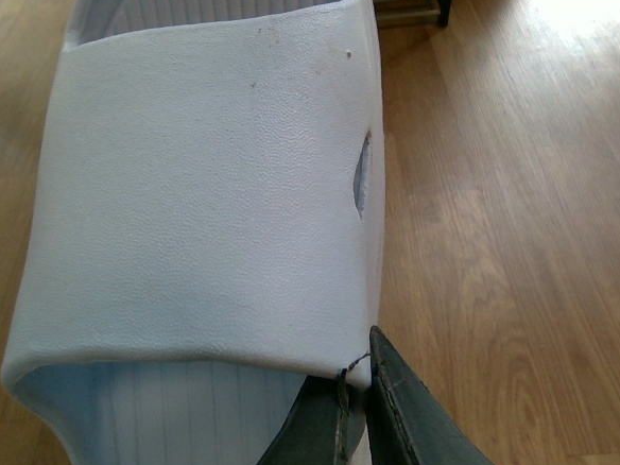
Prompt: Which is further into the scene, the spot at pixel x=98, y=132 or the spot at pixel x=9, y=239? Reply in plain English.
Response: The spot at pixel x=9, y=239 is deeper.

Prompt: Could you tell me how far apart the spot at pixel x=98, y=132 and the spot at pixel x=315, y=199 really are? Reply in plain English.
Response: roughly 4.9 cm

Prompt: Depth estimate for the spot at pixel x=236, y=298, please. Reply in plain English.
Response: Roughly 7.1 cm.

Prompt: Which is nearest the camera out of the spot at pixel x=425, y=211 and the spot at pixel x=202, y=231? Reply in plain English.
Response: It's the spot at pixel x=202, y=231.

